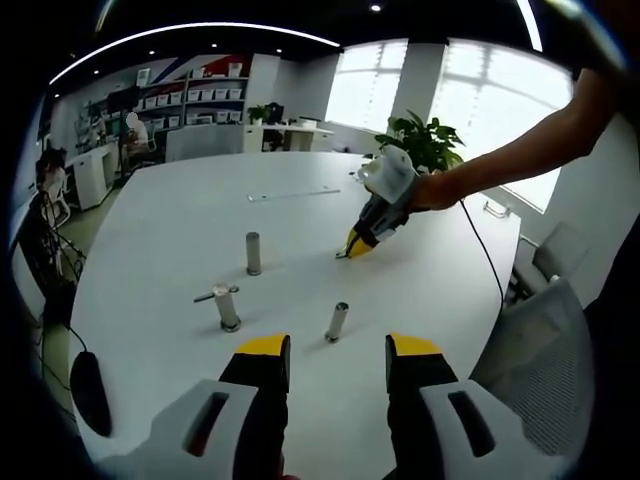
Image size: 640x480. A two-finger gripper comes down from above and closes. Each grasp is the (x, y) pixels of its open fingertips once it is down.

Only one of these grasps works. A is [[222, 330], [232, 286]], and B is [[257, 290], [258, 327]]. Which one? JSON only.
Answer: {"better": "A", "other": "misses"}

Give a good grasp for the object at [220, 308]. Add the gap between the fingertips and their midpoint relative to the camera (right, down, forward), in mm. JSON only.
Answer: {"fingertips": [[190, 308], [253, 309]], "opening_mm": 76, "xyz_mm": [-126, 72, 202]}

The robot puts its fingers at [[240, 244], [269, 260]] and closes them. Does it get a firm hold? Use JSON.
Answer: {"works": true}

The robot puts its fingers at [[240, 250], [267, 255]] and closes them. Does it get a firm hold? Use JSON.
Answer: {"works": true}

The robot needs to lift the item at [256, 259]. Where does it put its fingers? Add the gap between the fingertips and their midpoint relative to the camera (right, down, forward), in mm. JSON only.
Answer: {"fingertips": [[239, 253], [266, 252]], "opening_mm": 41, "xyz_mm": [-118, 14, 291]}

